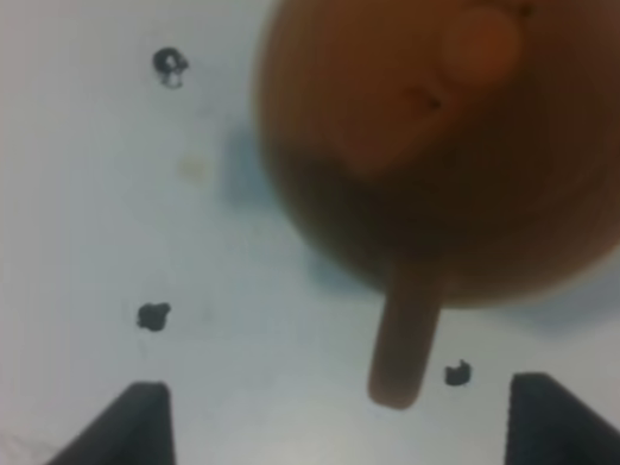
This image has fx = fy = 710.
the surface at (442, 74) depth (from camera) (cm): 12.4
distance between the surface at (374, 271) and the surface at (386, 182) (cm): 2.2
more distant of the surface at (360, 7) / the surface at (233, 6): surface at (233, 6)
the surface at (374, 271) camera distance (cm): 14.6
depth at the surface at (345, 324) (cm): 20.0
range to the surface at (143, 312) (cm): 20.8
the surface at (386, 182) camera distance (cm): 13.2
